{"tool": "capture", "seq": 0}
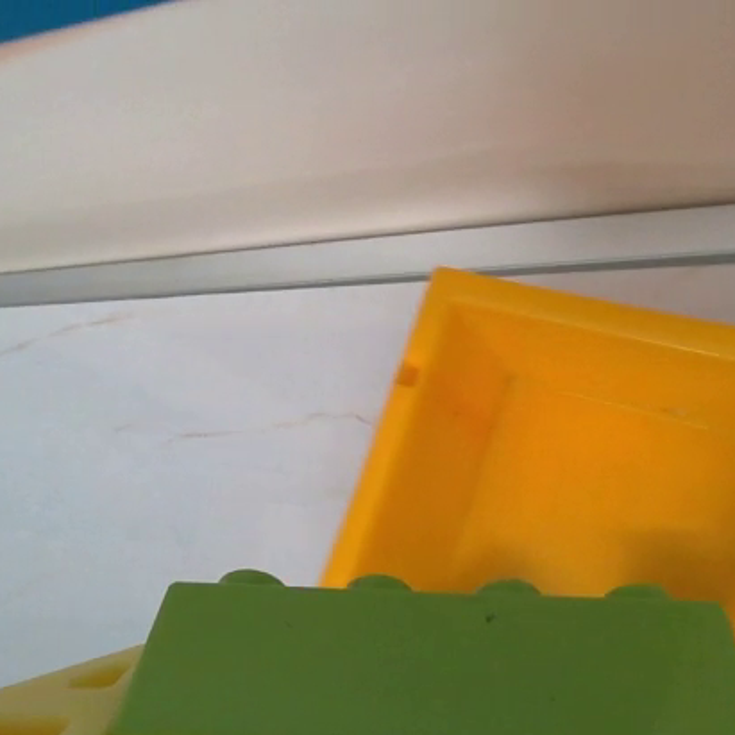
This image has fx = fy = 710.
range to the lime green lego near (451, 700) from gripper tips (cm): 3.1
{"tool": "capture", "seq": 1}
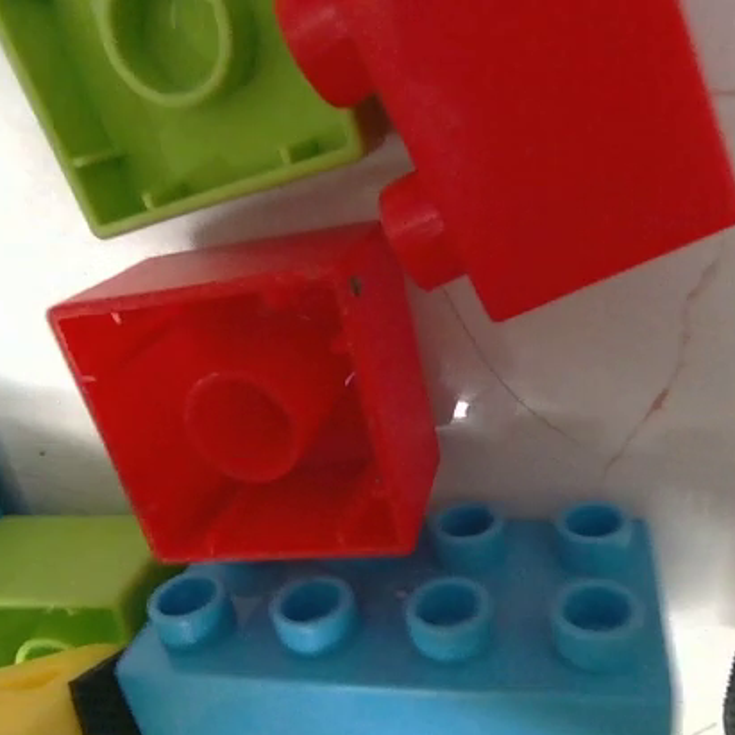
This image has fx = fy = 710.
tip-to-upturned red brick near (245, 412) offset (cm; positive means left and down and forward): [+2.1, -4.0, +0.0]
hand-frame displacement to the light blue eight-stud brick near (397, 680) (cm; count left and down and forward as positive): [+0.5, -1.4, -1.3]
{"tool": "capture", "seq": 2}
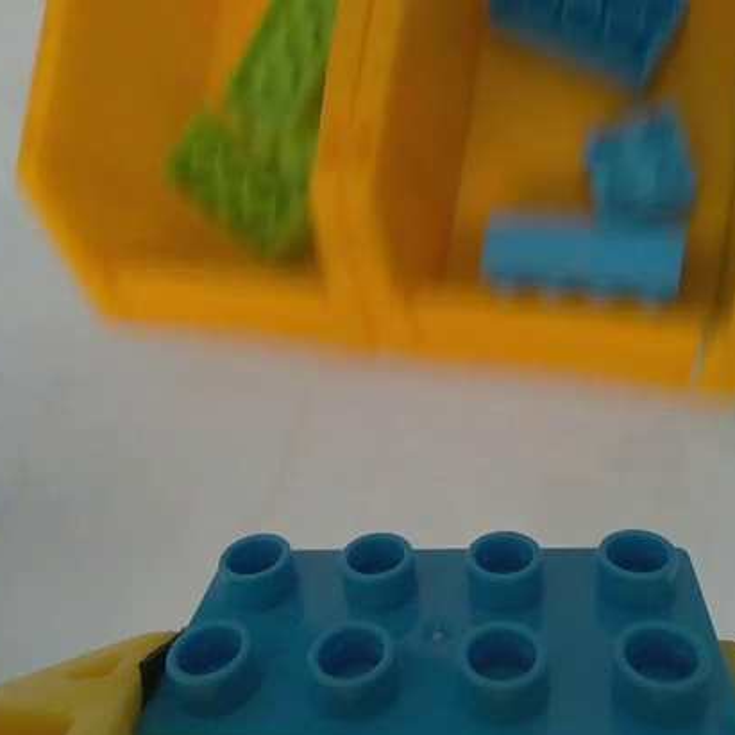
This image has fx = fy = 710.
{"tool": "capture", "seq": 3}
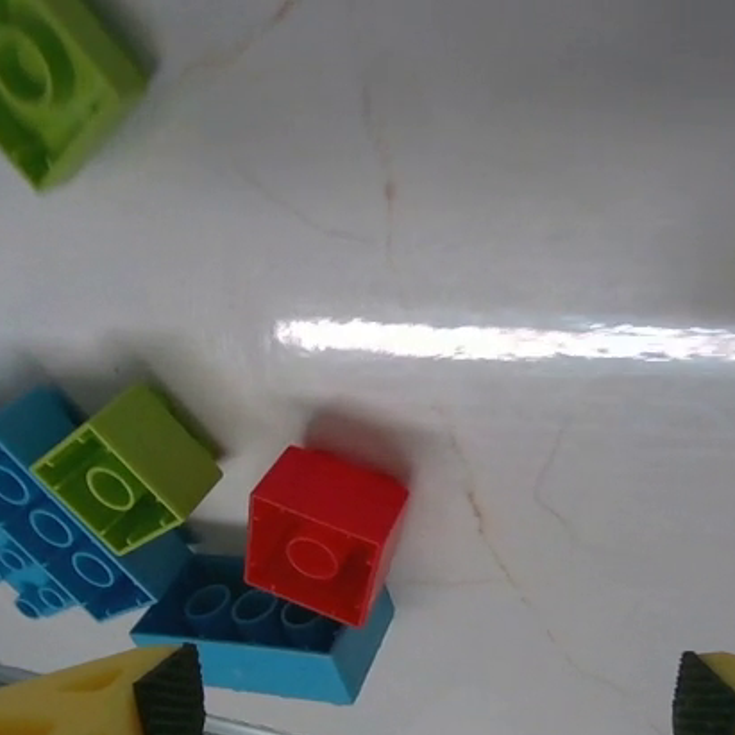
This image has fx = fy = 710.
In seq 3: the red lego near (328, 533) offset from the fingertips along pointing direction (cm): 6.3
